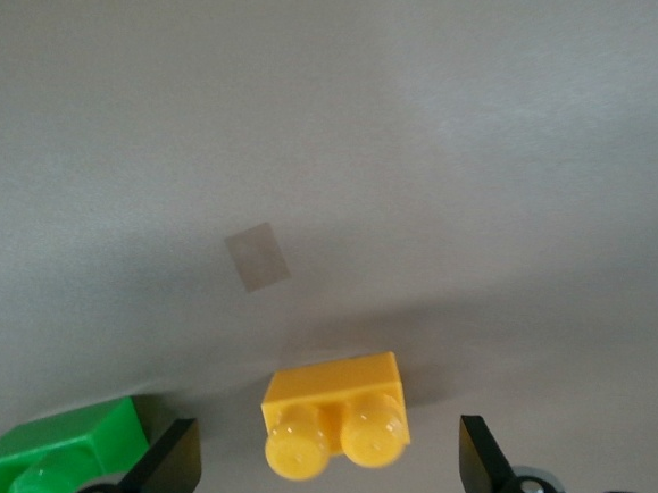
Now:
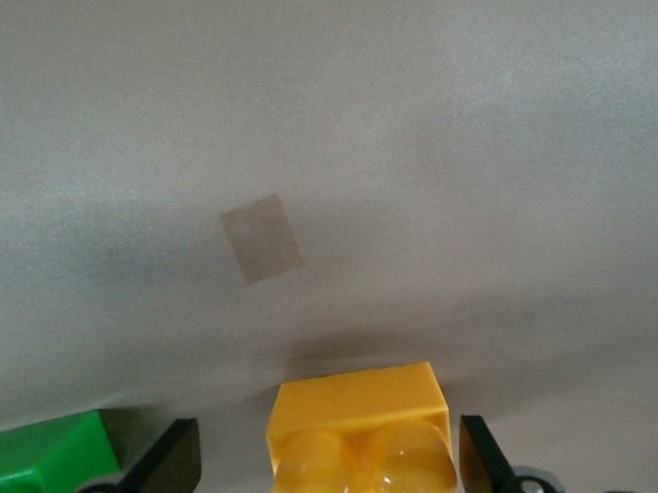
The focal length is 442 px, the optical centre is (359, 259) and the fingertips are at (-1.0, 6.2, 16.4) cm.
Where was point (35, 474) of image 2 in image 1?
[89, 439]
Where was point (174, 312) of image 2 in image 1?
[190, 316]
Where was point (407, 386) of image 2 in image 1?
[371, 369]
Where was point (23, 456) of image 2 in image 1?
[78, 428]
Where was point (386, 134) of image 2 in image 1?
[351, 173]
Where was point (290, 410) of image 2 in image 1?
[281, 388]
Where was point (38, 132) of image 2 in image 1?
[85, 180]
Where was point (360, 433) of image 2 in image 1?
[333, 404]
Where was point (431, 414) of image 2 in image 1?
[387, 388]
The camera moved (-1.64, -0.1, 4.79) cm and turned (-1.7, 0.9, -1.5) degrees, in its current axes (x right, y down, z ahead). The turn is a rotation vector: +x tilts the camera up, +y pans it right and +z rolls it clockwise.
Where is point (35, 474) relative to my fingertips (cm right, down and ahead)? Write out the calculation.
Match in image 1: (89, 439)
Lens distortion: small
Without the rotation = (89, 439) rotated by (1.7, -0.9, 1.5) degrees = (78, 418)
Disparity in y = 418 − 474 = -56 px
Pixels from centre = 418 − 259 = 159 px
Depth = (focal length × move down − pixels from centre × move ahead) ÷ disparity = (442 × (-0.1) − 159 × 4.79) ÷ (-56) = (-44.2 − 761.61) ÷ (-56) = -805.81 ÷ (-56) = 14.4 cm
Right of the camera ≈ -10.7 cm
Down from the camera ≈ 7.1 cm
From the fingertips = (right, down, depth) − fingertips = (-10.7, 7.1, 14.4) − (-1.0, 6.2, 16.4) = (-9.7, 0.9, -2.0) cm
Between the fingers? no
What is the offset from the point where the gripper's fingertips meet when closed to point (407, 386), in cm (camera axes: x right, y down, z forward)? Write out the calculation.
Match in image 1: (371, 369)
Lens distortion: small
Without the rotation = (371, 369) rotated by (1.7, -0.9, 1.5) degrees = (361, 355)
Disparity in x = 361 − 407 = -46 px
Pixels from centre = 361 − 359 = 2 px
Depth = (focal length × move right − pixels from centre × move ahead) ÷ disparity = (442 × (-1.64) − 2 × 4.79) ÷ (-46) = (-724.88 − 9.58) ÷ (-46) = -734.46 ÷ (-46) = 16.0 cm
Right of the camera = (x − centre x) × depth ÷ focal length = (407 − 359) × 16.0 ÷ 442 = 1.7 cm
Down from the camera = (y − centre y) × depth ÷ focal length = (386 − 259) × 16.0 ÷ 442 = 4.6 cm
From the fingertips = (right, down, depth) − fingertips = (1.7, 4.6, 16.0) − (-1.0, 6.2, 16.4) = (2.7, -1.6, -0.4) cm
Between the fingers? maybe
